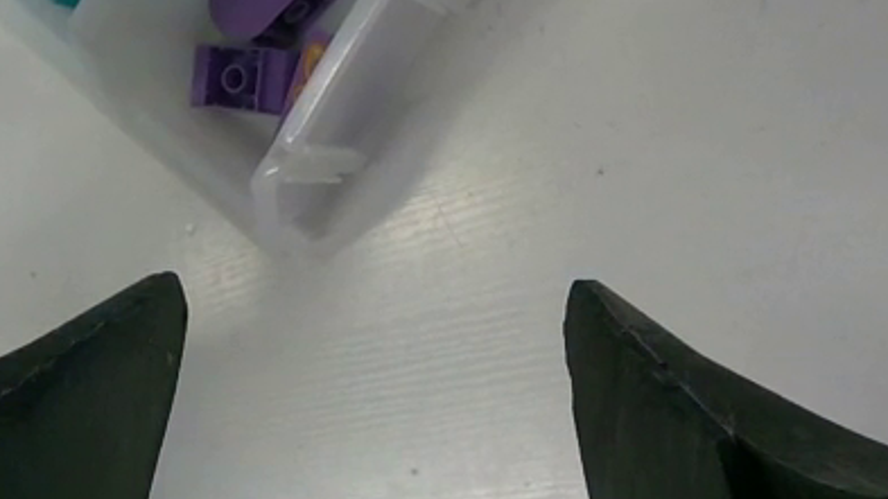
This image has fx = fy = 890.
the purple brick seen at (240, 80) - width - 0.030 metres
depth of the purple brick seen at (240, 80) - 0.438 metres
